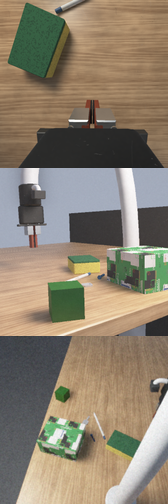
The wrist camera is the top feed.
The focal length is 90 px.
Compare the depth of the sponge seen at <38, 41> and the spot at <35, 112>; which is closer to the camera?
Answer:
The sponge seen at <38, 41>
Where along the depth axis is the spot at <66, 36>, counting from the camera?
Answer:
18.9 centimeters
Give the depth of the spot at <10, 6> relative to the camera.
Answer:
20.2 centimeters
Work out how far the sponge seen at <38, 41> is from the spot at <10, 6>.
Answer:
11.8 centimeters
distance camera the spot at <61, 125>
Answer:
22.2 centimeters
